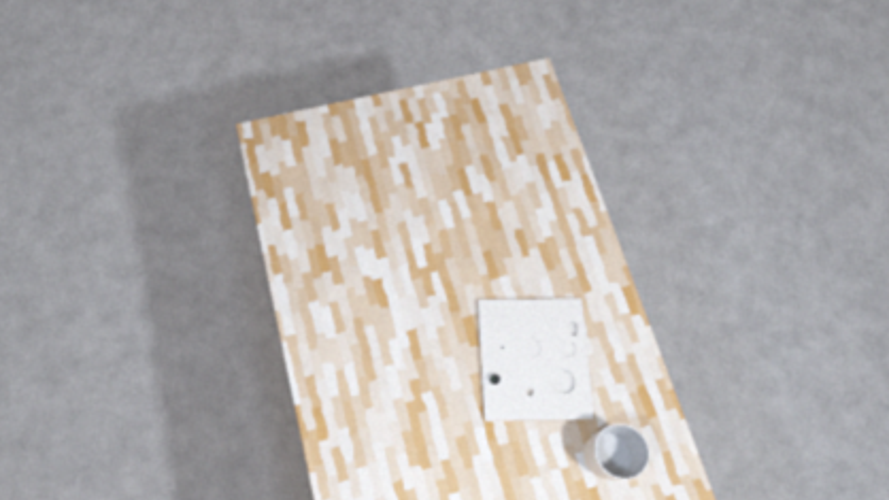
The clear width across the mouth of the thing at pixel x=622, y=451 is 7.3 centimetres.
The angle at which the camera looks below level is 68°.
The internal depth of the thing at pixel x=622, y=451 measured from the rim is 6.7 centimetres.
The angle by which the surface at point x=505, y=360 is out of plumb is 89°.
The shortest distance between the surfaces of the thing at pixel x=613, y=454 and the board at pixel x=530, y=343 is 2.1 centimetres.
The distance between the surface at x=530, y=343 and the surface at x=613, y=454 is 20.1 centimetres.
